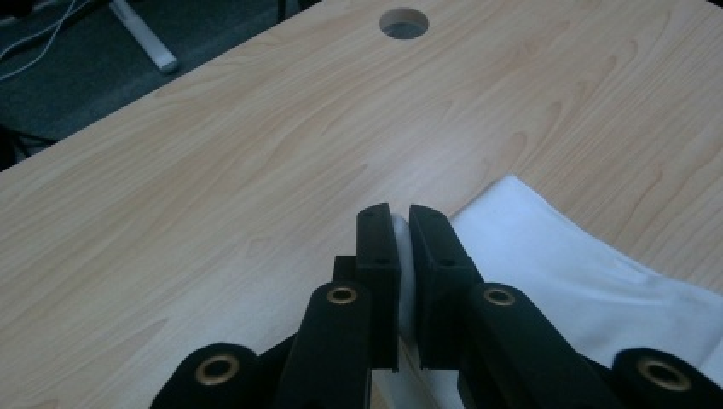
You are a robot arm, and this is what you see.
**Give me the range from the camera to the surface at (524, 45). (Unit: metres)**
0.350

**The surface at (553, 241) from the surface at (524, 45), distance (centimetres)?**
20.8

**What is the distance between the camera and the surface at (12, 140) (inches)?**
47.0

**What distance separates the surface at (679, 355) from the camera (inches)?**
7.8

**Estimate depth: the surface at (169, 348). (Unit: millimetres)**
231

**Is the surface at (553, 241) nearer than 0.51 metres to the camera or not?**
Yes.

